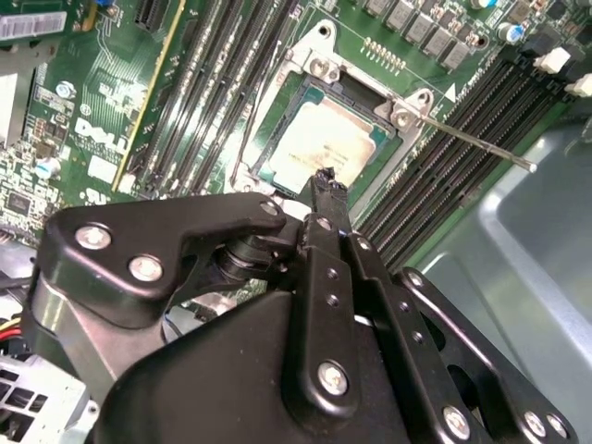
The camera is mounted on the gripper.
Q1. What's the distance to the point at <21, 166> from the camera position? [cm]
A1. Roughly 19.3 centimeters.

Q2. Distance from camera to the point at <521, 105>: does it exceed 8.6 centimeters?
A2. Yes.

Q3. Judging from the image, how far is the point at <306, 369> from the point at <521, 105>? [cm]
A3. Roughly 17.1 centimeters.

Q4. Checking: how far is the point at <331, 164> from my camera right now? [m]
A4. Roughly 0.183 meters.

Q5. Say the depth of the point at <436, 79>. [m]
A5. Roughly 0.168 meters.

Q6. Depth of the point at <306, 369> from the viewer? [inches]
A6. Roughly 2.4 inches.

